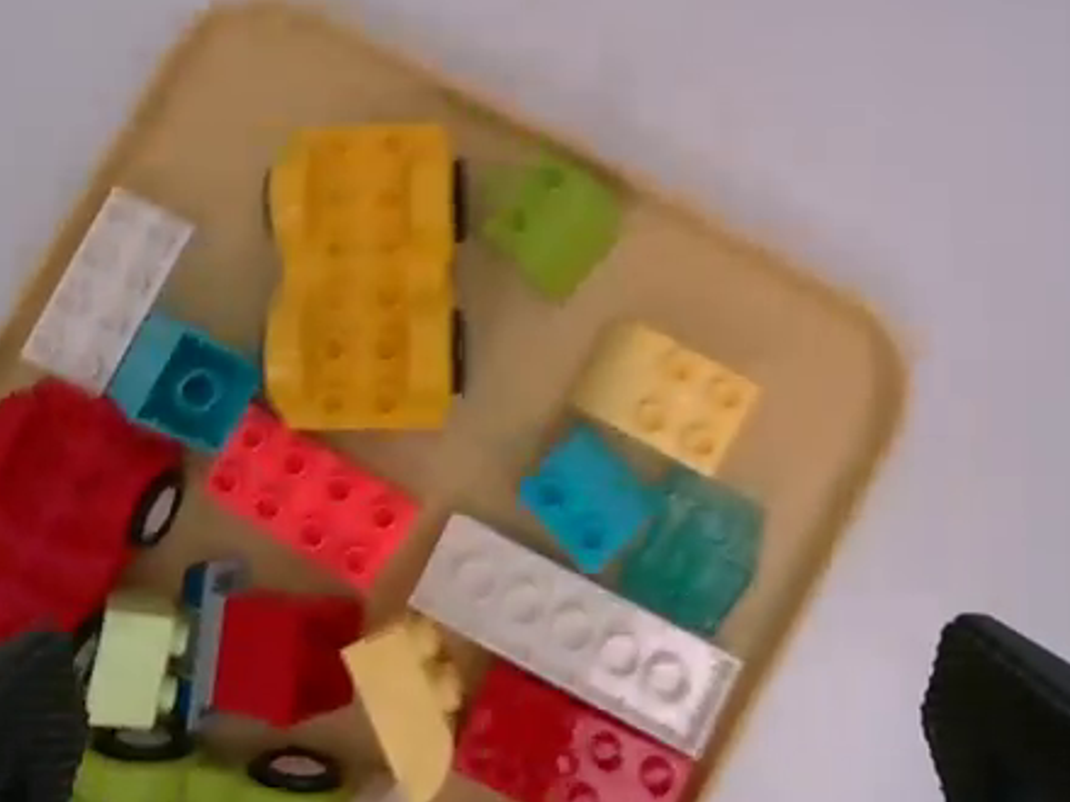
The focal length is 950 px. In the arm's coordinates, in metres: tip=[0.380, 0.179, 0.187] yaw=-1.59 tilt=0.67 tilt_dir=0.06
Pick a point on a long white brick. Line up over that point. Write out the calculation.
Long white brick: pixel (577, 630)
Spot straight below the gripper: (549, 582)
Error right in the picture ≈ 0.008 m
Error up in the picture ≈ -0.015 m
Picture right, in the arm's axes = (cos(yaw), sin(yaw)) = (cos(-1.59), sin(-1.59)) = (-0.019, -1.000)
Picture up, in the arm's axes = (-sin(yaw), cos(yaw)) = (1.000, -0.019)
Move = error right × picture right + error up × picture up = 0.008 × (-0.019, -1.000) + (-0.015) × (1.000, -0.019) = (-0.015, -0.008) m
Goal = tip + move = (0.380, 0.179) + (-0.015, -0.008) = (0.365, 0.171) m
Distance to move = √((-0.015)² + (-0.008)²) = 0.017 m
Lined up already (within 0.02 m)? 0.017 < 0.02, so yes
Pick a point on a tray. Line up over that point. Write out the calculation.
Tray: pixel (845, 375)
Spot straight below the gripper: (549, 582)
Error right in the picture ≈ 0.098 m
Error up in the picture ≈ 0.064 m
Picture right, in the arm's axes = (cos(yaw), sin(yaw)) = (cos(-1.59), sin(-1.59)) = (-0.019, -1.000)
Picture up, in the arm's axes = (-sin(yaw), cos(yaw)) = (1.000, -0.019)
Move = error right × picture right + error up × picture up = 0.098 × (-0.019, -1.000) + 0.064 × (1.000, -0.019) = (0.062, -0.099) m
Goal = tip + move = (0.380, 0.179) + (0.062, -0.099) = (0.442, 0.080) m
Distance to move = √(0.062² + (-0.099)²) = 0.117 m
Lined up already (within 0.02 m)? 0.117 ≥ 0.02, so no
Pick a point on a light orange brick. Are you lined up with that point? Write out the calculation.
Light orange brick: pixel (669, 397)
Spot straight below the gripper: (549, 582)
Error right in the picture ≈ 0.039 m
Error up in the picture ≈ 0.056 m
Picture right, in the arm's axes = (cos(yaw), sin(yaw)) = (cos(-1.59), sin(-1.59)) = (-0.019, -1.000)
Picture up, in the arm's axes = (-sin(yaw), cos(yaw)) = (1.000, -0.019)
Move = error right × picture right + error up × picture up = 0.039 × (-0.019, -1.000) + 0.056 × (1.000, -0.019) = (0.055, -0.040) m
Goal = tip + move = (0.380, 0.179) + (0.055, -0.040) = (0.435, 0.139) m
Distance to move = √(0.055² + (-0.040)²) = 0.068 m
Lined up (within 0.02 m)? 0.068 ≥ 0.02, so no
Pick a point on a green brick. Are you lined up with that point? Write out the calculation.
Green brick: pixel (553, 219)
Spot straight below the gripper: (549, 582)
Error right in the picture ≈ 0.004 m
Error up in the picture ≈ 0.110 m
Picture right, in the arm's axes = (cos(yaw), sin(yaw)) = (cos(-1.59), sin(-1.59)) = (-0.019, -1.000)
Picture up, in the arm's axes = (-sin(yaw), cos(yaw)) = (1.000, -0.019)
Move = error right × picture right + error up × picture up = 0.004 × (-0.019, -1.000) + 0.110 × (1.000, -0.019) = (0.110, -0.006) m
Goal = tip + move = (0.380, 0.179) + (0.110, -0.006) = (0.490, 0.173) m
Distance to move = √(0.110² + (-0.006)²) = 0.110 m
Lined up (within 0.02 m)? 0.110 ≥ 0.02, so no
